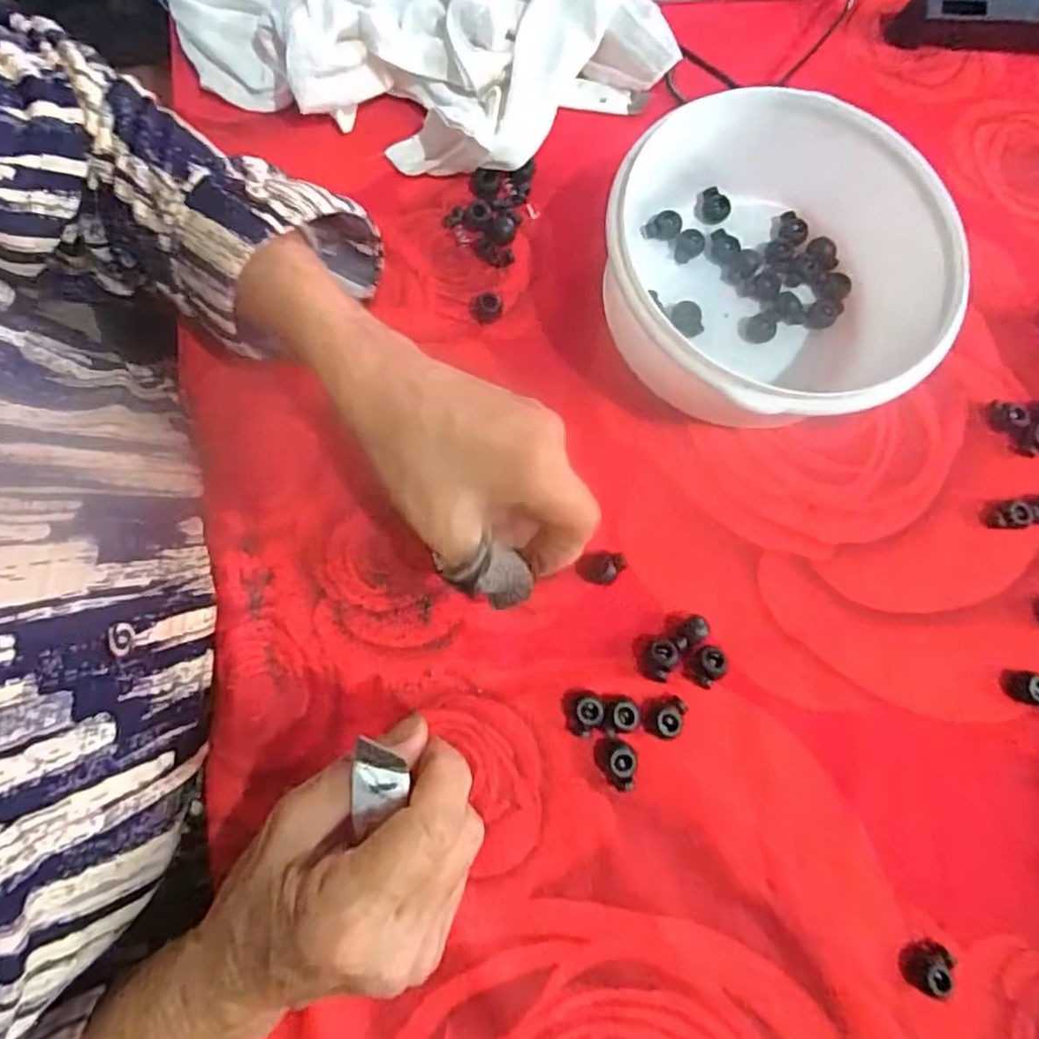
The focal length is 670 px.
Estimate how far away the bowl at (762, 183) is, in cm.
33.7
